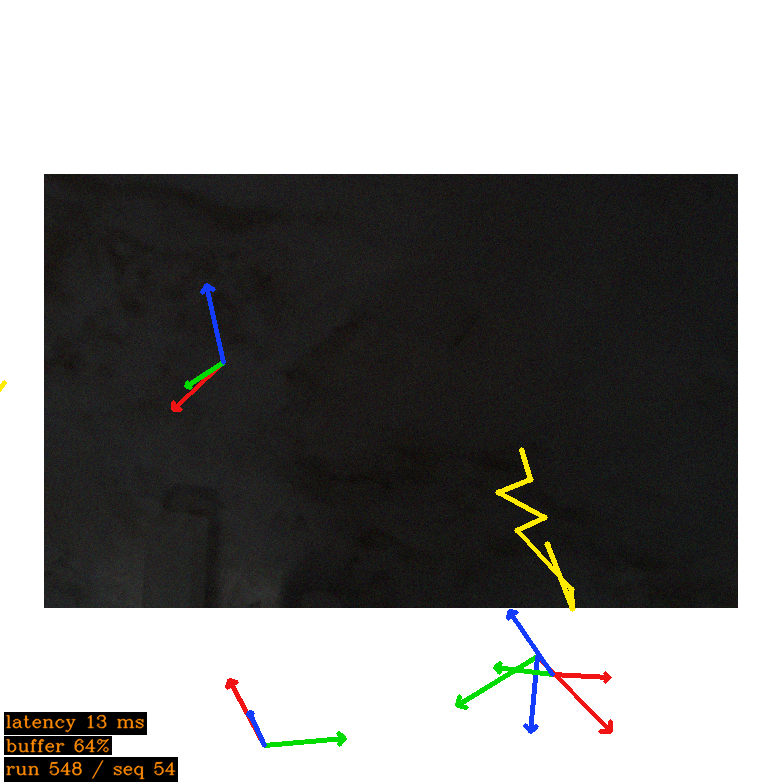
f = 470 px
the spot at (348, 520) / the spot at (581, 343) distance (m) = 0.051
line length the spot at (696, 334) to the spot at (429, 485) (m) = 0.049
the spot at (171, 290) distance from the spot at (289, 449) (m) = 0.035
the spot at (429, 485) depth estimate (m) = 0.090
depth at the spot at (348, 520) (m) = 0.091
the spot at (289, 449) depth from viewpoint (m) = 0.087
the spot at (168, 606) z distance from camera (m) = 0.095
